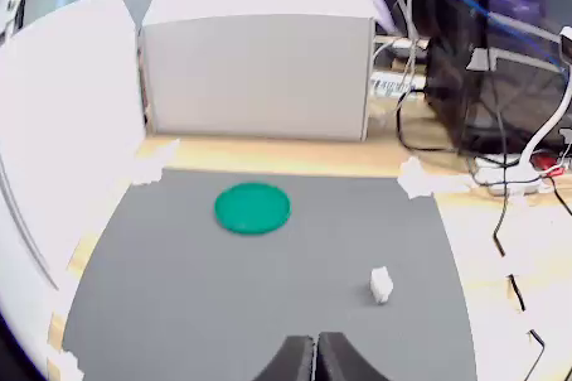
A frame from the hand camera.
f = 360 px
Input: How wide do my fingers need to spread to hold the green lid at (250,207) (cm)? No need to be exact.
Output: 8
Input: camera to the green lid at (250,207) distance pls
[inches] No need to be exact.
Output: 15
